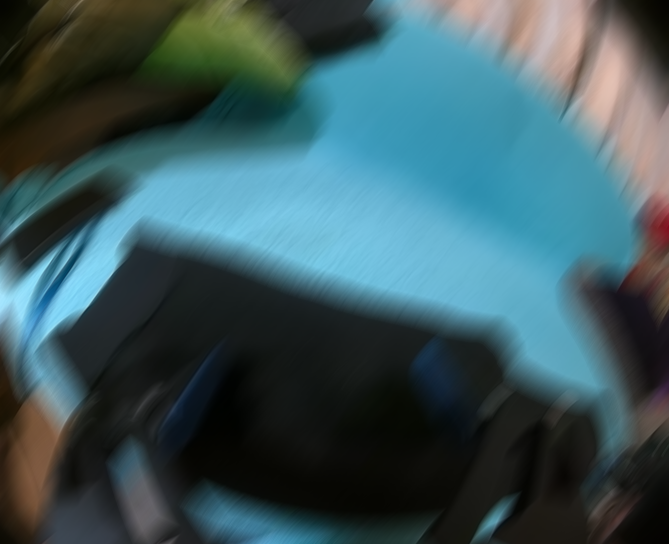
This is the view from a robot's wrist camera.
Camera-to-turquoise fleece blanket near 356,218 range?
Maybe 32.7 cm.
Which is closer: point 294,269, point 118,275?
Point 118,275 is closer.
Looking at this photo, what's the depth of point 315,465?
The camera is 9.2 cm from point 315,465.
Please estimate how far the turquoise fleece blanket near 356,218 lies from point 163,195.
Roughly 23.6 cm in a straight line.
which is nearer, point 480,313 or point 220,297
Point 220,297 sits closer.
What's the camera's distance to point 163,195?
I'd say 23.3 cm.
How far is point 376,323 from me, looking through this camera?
Point 376,323 sits about 15.9 cm away.
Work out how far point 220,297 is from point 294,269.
Best guess: 8.4 cm.
